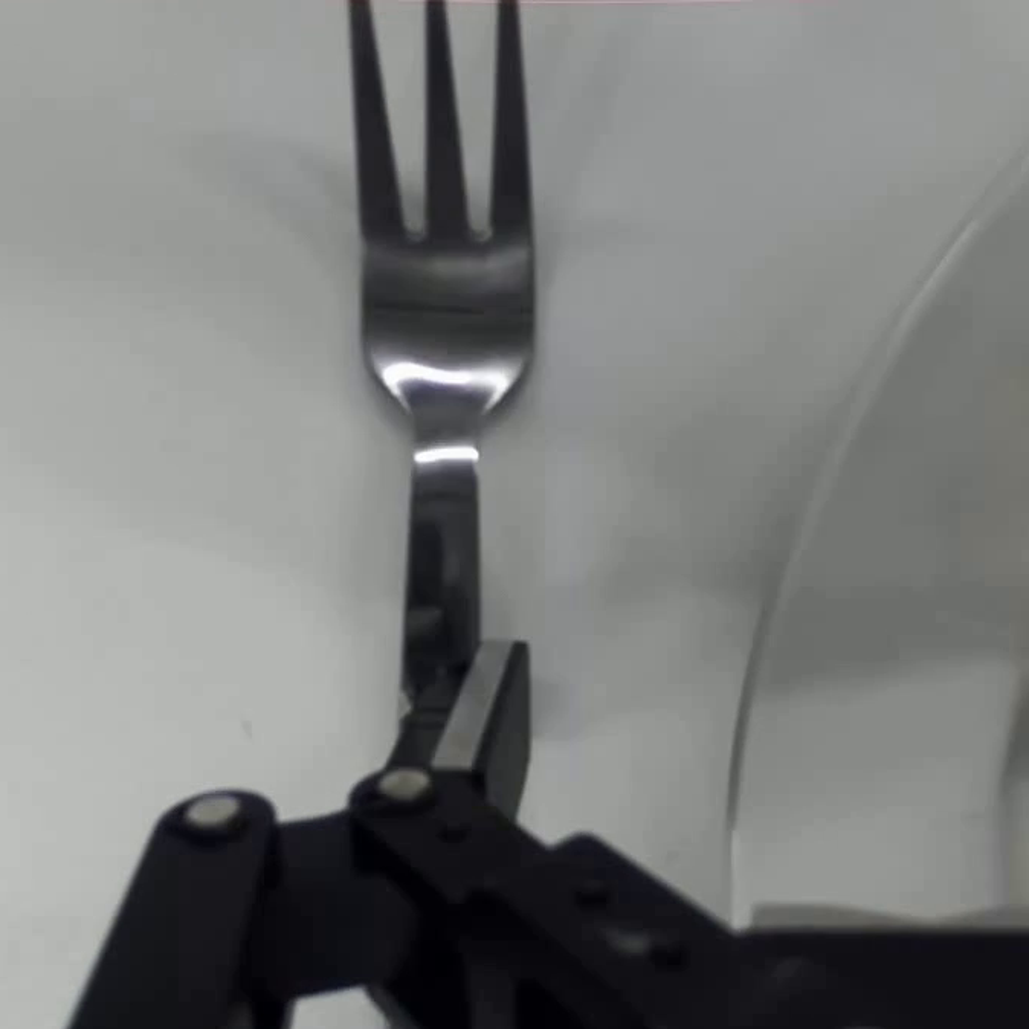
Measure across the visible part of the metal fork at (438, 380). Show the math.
True size ≈ 2.0 cm
Edge pixels: (382, 383), (521, 377)
Apparent size = √((521 − 382)² + (383 − 377)²) = 139 px
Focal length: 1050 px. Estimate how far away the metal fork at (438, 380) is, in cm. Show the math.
Depth = focal length × true size / apparent size = 1050 × 2.0 / 139 = 15.1 cm
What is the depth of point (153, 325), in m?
0.154
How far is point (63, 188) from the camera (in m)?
0.151
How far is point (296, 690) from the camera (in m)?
0.161
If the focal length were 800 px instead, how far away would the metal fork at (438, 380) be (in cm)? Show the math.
Depth = focal length × true size / apparent size = 800 × 2.0 / 139 = 11.5 cm
